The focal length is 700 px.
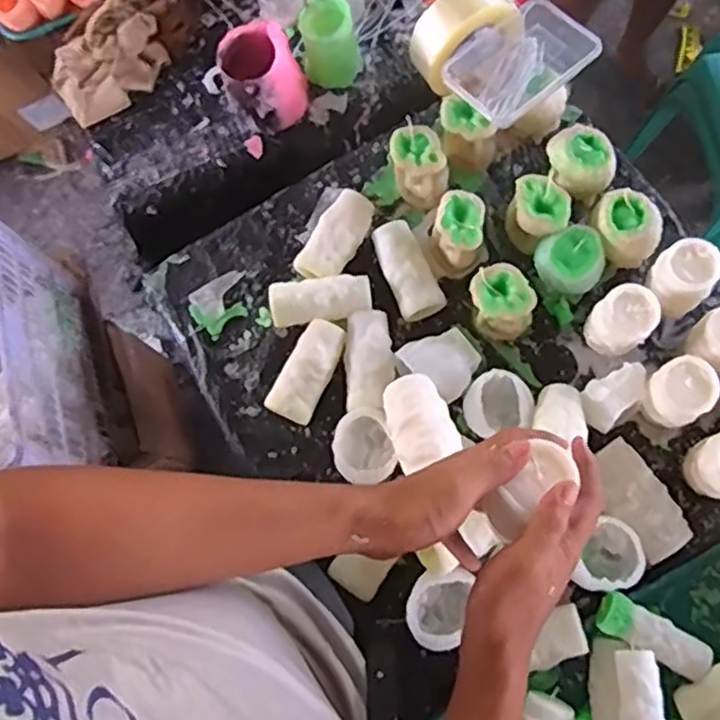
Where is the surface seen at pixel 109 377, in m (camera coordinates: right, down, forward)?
(-0.399, 0.027, 1.155)

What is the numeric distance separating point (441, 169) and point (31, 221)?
1.213 metres

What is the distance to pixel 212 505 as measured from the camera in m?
0.457

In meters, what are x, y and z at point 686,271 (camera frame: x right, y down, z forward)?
(0.330, -0.089, 0.691)

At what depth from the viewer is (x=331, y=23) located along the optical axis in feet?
2.682

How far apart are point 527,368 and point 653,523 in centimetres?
21.1

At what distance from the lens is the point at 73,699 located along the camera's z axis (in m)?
0.306

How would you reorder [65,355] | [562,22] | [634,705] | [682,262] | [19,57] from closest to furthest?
1. [634,705]
2. [682,262]
3. [562,22]
4. [65,355]
5. [19,57]

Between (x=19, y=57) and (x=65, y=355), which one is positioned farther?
(x=19, y=57)

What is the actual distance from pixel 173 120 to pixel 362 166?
0.846 ft

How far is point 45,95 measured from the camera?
4.975ft

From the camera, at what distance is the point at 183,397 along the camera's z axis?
1.478 meters

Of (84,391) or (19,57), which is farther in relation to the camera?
(19,57)

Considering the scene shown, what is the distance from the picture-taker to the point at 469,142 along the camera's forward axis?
0.800 m

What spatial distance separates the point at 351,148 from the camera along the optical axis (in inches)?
35.48

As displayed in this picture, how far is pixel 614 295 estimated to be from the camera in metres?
0.702

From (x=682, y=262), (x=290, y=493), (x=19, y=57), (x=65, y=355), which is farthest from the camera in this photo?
(x=19, y=57)

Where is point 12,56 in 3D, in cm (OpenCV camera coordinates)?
(-70.4, -61.7, 143.1)

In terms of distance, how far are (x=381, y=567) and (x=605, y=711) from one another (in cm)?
24.5

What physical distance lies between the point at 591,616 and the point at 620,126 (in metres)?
1.237

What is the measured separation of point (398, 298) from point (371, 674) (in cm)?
39.0

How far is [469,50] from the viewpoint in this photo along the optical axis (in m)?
0.782

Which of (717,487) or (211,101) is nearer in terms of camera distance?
(717,487)
